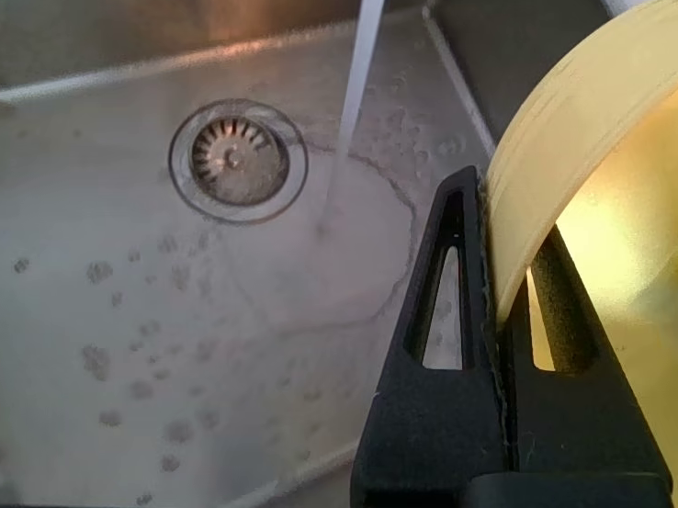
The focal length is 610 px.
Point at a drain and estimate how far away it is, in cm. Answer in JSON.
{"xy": [235, 152], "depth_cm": 54.8}
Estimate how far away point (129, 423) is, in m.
0.45
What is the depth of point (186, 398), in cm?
46.5
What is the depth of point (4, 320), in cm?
45.3
